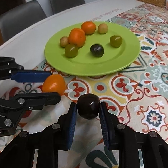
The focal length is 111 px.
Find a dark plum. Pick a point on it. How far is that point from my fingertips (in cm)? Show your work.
Where the fingertips would meet: at (88, 106), depth: about 12.9 cm
Dark plum: at (88, 106), depth: about 11.4 cm
Ahead = object depth - fingertip depth = 11.4 - 12.9 = -1.5 cm
Right of the fingertips: about 0.0 cm
Down from the fingertips: about -0.4 cm
Straight-line distance = sqrt(ahead^2 + right^2 + down^2) = sqrt((-1.5)^2 + 0.0^2 + (-0.4)^2) = 1.6 cm
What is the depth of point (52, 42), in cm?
25.8
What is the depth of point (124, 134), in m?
0.07
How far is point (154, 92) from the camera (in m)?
0.16
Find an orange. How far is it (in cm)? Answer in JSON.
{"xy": [54, 85], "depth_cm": 13.1}
